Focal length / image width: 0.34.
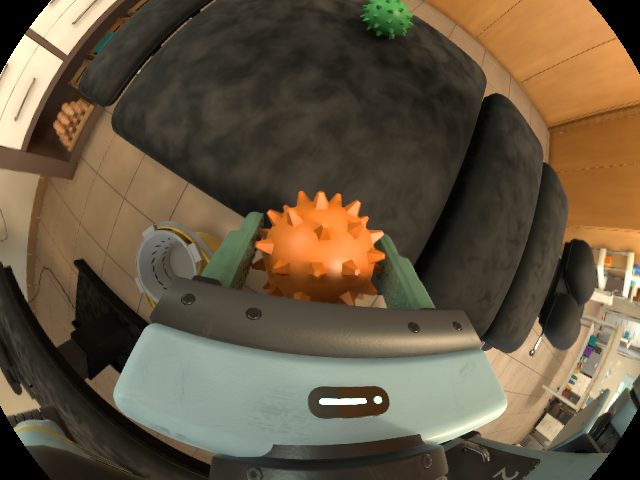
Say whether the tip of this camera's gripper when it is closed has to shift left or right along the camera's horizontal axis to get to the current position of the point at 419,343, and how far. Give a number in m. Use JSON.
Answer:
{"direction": "right", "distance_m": 0.031}

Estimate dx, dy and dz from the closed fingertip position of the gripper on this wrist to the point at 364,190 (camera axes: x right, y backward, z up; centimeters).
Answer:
(5.1, -8.8, 5.3)

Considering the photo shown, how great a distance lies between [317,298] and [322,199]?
5.0 centimetres

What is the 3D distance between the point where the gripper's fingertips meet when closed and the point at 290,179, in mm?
106

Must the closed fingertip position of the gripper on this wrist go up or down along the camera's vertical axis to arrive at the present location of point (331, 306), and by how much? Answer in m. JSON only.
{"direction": "down", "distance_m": 0.024}

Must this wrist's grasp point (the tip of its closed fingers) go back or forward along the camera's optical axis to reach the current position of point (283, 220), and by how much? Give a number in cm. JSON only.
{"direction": "back", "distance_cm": 4.0}

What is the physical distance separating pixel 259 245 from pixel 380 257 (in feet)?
0.202

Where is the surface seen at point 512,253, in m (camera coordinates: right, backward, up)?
(0.346, -0.282, -0.024)

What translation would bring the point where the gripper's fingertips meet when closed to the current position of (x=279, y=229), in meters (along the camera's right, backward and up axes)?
(-0.020, 0.042, 0.002)

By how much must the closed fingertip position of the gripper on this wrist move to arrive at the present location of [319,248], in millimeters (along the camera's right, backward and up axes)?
(0, 54, -7)

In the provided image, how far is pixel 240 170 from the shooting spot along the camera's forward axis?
0.227 m

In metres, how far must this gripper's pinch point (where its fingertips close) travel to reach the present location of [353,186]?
0.110

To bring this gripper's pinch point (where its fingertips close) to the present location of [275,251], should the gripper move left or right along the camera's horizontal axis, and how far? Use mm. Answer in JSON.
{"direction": "left", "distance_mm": 21}

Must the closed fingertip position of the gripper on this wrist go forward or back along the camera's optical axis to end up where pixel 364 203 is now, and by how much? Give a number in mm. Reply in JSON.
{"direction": "forward", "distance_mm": 89}

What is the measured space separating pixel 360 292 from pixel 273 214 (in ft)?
0.211

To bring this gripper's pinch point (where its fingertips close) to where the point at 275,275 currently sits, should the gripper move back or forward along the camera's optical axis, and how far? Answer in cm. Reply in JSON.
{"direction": "back", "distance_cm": 4.6}

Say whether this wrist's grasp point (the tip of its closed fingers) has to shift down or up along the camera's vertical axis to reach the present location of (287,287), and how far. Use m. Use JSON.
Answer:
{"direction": "down", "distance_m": 0.027}

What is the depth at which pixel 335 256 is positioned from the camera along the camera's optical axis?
0.323 ft

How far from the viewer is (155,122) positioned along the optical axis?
0.673 feet

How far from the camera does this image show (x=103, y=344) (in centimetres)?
52.6
